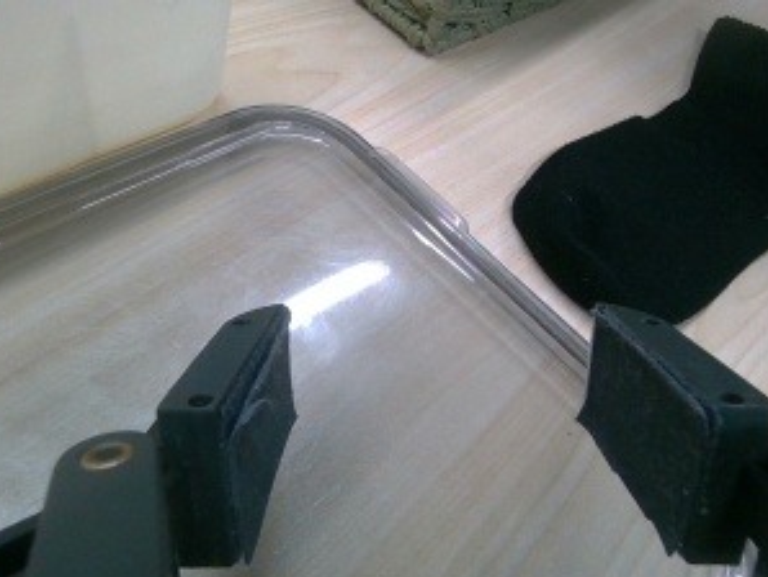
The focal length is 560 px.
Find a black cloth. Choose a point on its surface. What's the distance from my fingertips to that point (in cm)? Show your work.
Where the fingertips would meet: at (435, 346), depth ~ 11.4 cm
Black cloth: at (653, 207), depth ~ 21.8 cm
Ahead = object depth - fingertip depth = 21.8 - 11.4 = 10.4 cm
Right of the fingertips ~ 9.4 cm
Down from the fingertips ~ -4.8 cm
Distance = sqrt(ahead**2 + right**2 + down**2) = sqrt(10.4**2 + 9.4**2 + (-4.8)**2) = 14.8 cm
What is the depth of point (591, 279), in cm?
18.6
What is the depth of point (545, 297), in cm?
18.5
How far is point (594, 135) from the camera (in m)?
0.24
